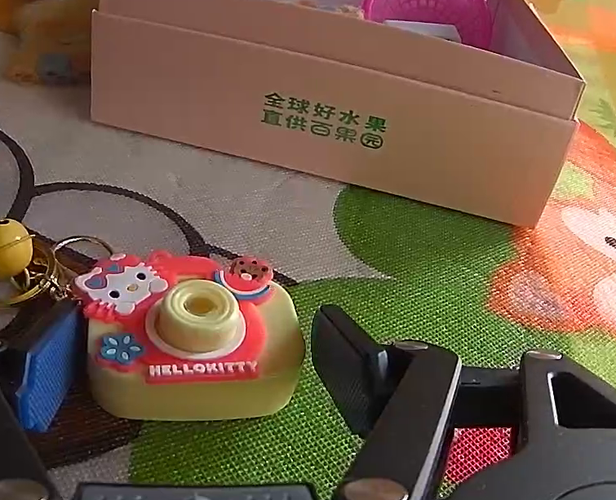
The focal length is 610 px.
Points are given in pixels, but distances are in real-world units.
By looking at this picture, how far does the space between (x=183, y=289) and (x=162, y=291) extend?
0.01 m

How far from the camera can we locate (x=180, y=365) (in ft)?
0.41

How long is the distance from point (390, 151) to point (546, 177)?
0.215 ft

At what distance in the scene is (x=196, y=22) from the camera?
0.22m

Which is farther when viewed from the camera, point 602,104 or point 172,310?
point 602,104

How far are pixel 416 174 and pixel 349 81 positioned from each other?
0.05 m

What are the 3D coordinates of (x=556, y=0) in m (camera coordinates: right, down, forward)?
(0.215, -0.197, 0.449)

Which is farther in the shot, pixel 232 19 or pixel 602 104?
pixel 602 104

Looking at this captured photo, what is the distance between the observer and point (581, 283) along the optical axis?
0.23 meters

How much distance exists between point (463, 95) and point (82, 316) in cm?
15.8

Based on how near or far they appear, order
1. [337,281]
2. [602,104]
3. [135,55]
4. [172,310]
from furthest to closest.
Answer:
[602,104], [135,55], [337,281], [172,310]

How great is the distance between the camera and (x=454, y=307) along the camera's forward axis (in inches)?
8.09

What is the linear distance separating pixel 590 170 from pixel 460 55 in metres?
0.15

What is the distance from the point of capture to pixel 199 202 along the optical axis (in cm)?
22.3

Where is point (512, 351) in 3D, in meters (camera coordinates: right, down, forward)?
(0.069, 0.035, 0.193)

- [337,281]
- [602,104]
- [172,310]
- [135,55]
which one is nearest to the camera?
[172,310]

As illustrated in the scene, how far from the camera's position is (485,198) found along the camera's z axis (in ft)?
0.80

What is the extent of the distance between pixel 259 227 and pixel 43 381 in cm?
12.3

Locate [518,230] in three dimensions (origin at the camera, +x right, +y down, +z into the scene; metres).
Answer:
(0.090, -0.006, 0.249)

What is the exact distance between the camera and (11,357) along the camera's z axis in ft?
0.32

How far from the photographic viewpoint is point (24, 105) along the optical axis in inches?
9.94

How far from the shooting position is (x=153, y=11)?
0.22 meters
